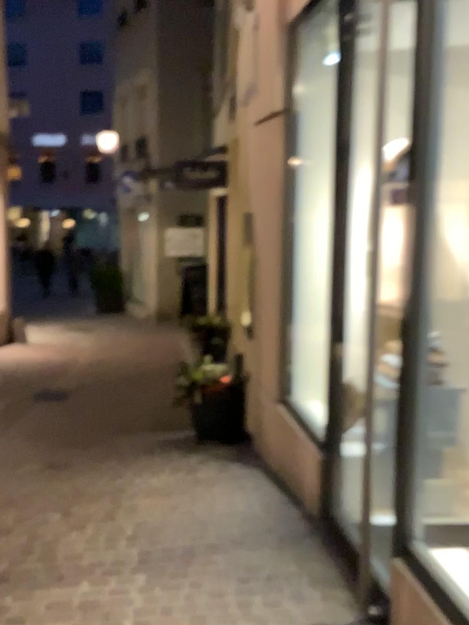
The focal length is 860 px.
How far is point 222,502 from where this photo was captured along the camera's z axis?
4536 millimetres

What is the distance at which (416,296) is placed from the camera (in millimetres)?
2823

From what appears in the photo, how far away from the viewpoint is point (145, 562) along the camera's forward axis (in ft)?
12.1

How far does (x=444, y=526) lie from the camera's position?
413 cm

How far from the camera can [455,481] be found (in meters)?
4.83

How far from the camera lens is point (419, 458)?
3033 millimetres

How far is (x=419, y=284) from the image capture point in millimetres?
2833

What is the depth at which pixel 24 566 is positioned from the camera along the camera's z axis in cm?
365
